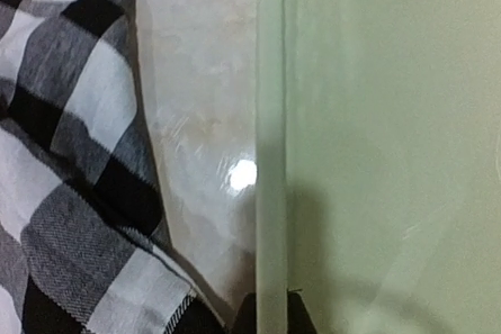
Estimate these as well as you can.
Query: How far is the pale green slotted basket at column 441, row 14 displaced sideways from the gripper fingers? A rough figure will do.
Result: 0.09 meters right
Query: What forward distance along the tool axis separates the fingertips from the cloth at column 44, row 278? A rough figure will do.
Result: 0.02 meters
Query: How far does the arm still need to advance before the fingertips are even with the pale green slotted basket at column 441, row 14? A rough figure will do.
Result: 0.12 meters
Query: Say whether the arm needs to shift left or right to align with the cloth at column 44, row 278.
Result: Left
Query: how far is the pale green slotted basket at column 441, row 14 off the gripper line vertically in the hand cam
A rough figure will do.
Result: 0.06 meters up
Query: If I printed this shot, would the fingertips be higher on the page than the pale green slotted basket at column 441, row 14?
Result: No
